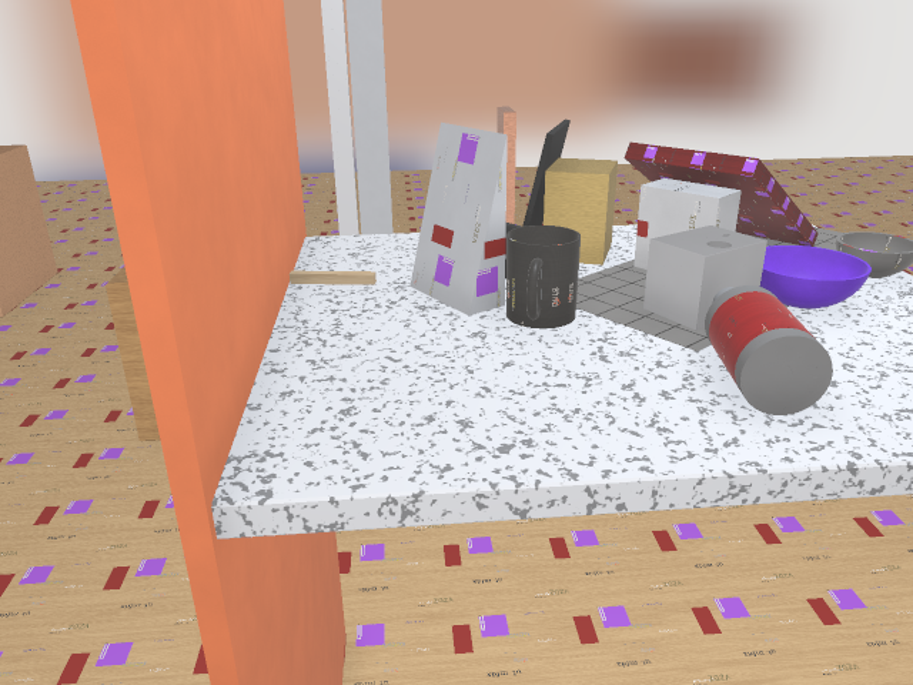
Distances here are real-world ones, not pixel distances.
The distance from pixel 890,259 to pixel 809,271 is 9 cm.
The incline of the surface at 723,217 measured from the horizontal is 89 degrees.
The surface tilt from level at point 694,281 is 89 degrees.
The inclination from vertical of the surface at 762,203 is 60 degrees.
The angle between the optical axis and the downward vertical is 66 degrees.
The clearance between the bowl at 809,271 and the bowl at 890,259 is 4 cm.
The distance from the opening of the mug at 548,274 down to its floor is 8 cm.
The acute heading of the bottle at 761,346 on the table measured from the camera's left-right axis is 87 degrees.
